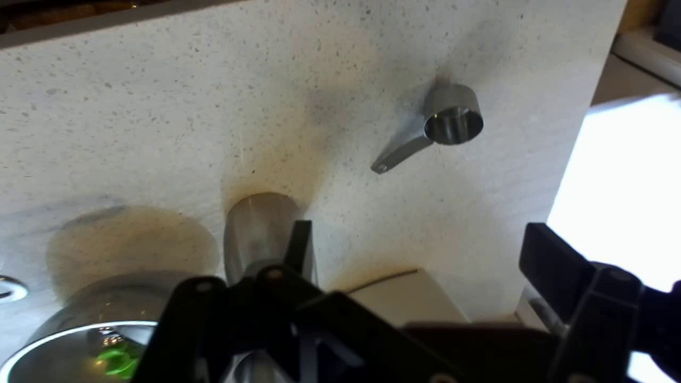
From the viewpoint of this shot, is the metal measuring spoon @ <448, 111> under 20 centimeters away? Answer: Nope
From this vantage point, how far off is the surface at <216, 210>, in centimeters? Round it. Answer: 38 centimeters
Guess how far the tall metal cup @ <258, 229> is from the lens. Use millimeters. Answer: 351 millimeters
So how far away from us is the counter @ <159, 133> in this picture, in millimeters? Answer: 313 millimeters
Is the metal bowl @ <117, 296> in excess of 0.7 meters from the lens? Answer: Nope
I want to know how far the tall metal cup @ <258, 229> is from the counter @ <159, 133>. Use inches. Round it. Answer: 4 inches
